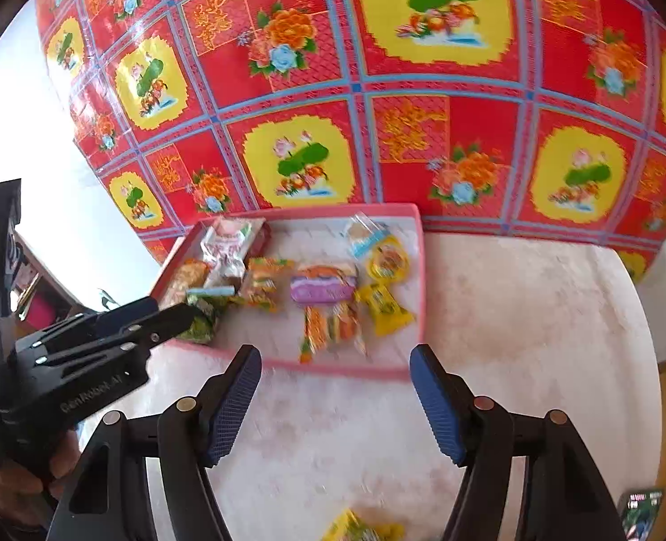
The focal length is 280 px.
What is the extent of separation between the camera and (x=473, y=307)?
21.1 centimetres

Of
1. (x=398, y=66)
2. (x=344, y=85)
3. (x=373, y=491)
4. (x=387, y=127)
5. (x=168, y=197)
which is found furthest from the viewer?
(x=168, y=197)

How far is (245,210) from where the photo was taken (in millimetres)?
324

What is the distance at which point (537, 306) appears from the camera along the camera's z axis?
194 mm

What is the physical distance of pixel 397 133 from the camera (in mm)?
215

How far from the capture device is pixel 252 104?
216 millimetres

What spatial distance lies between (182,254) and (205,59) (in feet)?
0.755

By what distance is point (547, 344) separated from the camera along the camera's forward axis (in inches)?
6.66

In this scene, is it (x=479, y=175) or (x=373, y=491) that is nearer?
(x=373, y=491)

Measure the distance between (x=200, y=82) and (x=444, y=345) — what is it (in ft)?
1.063

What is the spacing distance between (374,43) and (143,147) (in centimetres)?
29.9

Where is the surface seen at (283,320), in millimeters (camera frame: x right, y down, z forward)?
(-45, 44, 241)

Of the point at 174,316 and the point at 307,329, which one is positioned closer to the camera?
the point at 174,316

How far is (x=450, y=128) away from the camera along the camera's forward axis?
197 mm

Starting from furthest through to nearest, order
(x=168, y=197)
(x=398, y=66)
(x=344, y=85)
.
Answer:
(x=168, y=197) > (x=344, y=85) > (x=398, y=66)

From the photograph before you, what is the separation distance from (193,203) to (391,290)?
0.282 meters

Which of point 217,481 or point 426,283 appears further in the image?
point 426,283

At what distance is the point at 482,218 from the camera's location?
0.836 ft

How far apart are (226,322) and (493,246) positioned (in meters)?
0.281

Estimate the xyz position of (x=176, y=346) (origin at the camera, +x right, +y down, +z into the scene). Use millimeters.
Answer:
(-158, 75, 237)

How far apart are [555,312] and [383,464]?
0.191m

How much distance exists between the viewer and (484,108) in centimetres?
17.2

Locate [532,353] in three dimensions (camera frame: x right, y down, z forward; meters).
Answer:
(0.158, 0.065, 0.169)
